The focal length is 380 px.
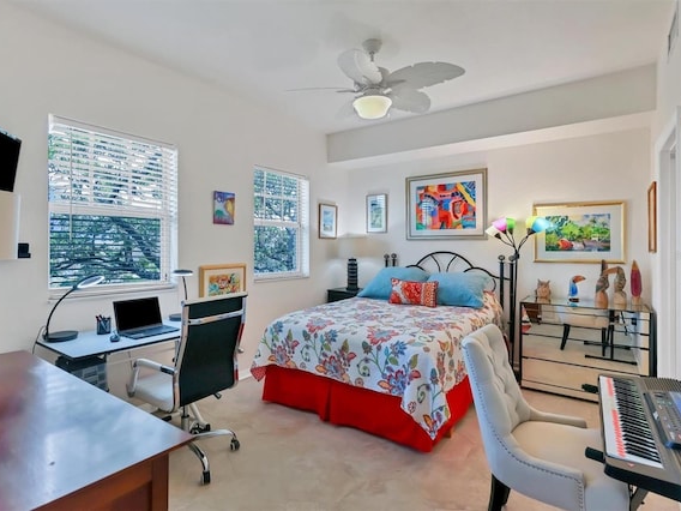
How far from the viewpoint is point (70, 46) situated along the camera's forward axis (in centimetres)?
258

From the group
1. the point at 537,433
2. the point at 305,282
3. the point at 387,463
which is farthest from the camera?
the point at 305,282

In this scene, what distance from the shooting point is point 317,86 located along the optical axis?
3.51 meters

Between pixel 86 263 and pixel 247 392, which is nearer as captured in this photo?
pixel 86 263

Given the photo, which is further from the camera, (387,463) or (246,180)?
(246,180)

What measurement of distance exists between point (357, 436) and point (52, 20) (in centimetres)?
346

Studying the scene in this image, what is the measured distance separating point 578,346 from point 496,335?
81.4 inches

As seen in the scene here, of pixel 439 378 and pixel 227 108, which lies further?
pixel 227 108

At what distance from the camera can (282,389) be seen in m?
3.17

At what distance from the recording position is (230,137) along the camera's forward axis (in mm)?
3712

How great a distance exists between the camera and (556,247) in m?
3.93

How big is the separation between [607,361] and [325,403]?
253cm

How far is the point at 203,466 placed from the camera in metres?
2.14

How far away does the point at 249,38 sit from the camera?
2670mm

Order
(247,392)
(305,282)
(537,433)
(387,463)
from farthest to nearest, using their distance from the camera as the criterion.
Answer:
(305,282) > (247,392) > (387,463) > (537,433)

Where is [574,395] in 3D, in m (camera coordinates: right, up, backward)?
(2.05, -1.22, -3.36)

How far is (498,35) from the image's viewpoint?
104 inches

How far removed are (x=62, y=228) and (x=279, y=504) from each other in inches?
89.9

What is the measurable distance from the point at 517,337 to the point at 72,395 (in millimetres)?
3949

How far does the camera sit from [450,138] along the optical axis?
13.3 feet

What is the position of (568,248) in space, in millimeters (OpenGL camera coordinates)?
(2294, 67, -3865)

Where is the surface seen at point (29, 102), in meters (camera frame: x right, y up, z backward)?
(-1.99, 0.98, -2.40)

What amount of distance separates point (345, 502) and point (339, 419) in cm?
84
